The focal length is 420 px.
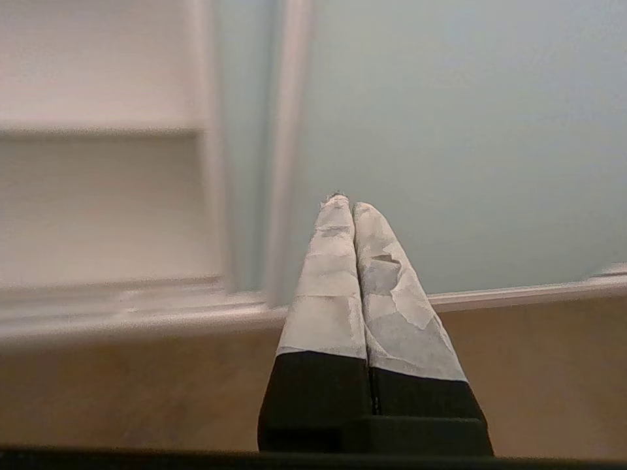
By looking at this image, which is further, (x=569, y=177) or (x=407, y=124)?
(x=569, y=177)

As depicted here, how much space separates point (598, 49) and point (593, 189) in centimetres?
27.0

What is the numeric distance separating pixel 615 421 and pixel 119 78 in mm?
1276

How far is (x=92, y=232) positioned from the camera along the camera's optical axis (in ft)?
3.375

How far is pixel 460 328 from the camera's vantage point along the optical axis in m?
1.096

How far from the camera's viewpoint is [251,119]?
19.94 inches

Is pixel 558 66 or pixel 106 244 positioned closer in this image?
pixel 558 66

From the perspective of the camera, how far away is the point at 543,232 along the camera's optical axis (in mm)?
807

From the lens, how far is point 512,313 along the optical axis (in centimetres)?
115.0

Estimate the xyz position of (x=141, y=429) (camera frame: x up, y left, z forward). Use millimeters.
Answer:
(-406, 359, 863)

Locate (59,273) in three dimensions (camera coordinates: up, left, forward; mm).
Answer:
(-90, 586, 954)

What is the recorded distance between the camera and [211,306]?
3.145 feet

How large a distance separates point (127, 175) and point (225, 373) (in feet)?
1.982

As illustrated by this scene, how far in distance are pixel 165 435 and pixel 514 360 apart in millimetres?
851

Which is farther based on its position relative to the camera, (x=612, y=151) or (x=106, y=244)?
(x=106, y=244)

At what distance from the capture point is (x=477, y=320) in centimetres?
112.5

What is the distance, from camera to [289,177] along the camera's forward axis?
56.8 cm

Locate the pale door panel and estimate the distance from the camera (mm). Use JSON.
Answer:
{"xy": [511, 130], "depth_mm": 581}
